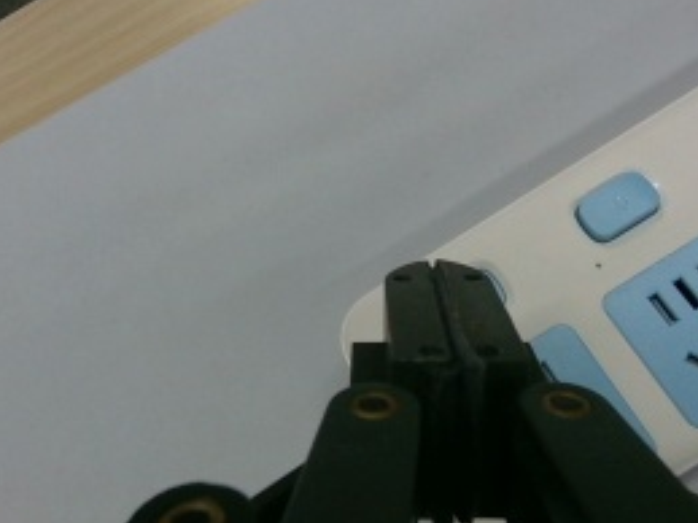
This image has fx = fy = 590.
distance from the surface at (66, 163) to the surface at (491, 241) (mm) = 172
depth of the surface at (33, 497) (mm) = 188
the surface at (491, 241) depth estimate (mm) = 140
